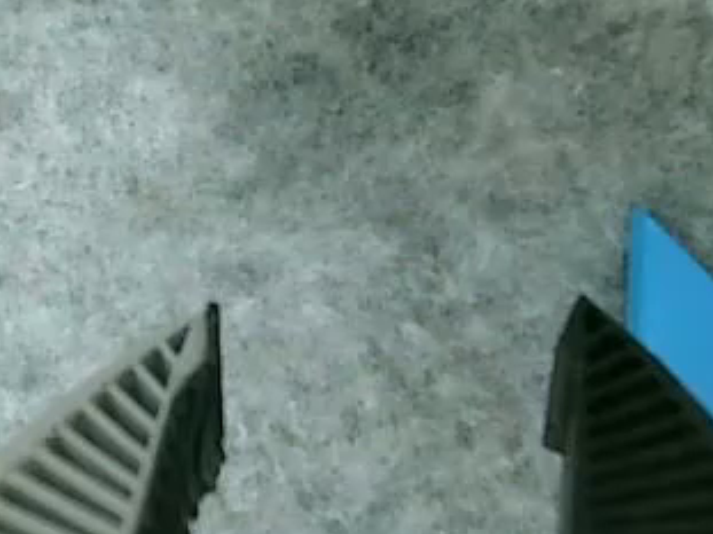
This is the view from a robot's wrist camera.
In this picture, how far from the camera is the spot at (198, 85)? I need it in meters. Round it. 0.15 m
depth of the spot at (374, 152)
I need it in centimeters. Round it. 15 cm
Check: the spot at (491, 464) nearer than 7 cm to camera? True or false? false
